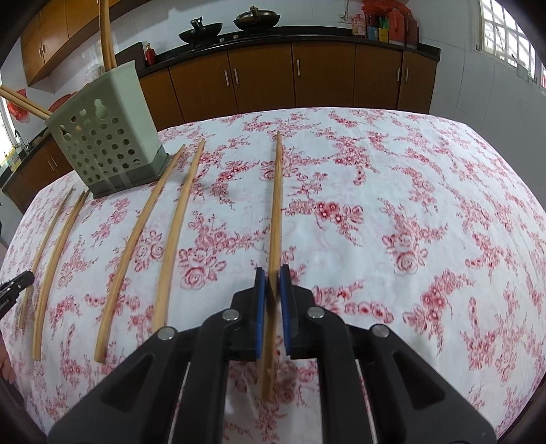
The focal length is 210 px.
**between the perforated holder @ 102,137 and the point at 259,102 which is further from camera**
That would be the point at 259,102.

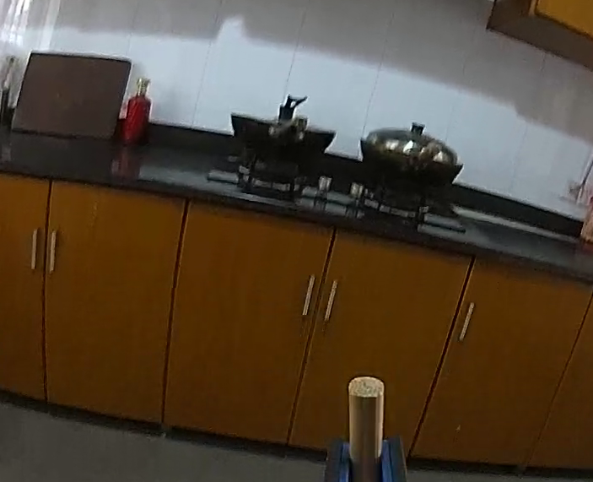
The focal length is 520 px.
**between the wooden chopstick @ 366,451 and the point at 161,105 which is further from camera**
That would be the point at 161,105.

